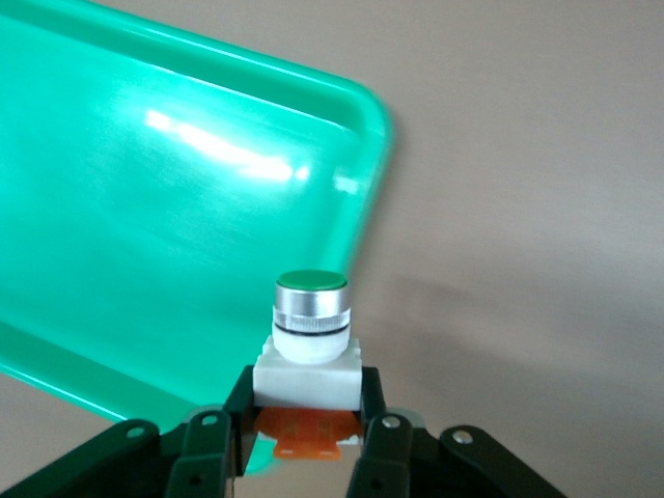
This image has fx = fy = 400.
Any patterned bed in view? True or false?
false
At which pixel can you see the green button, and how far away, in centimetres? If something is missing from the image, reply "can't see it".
(308,334), 13.4 cm
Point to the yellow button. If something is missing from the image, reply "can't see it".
can't see it
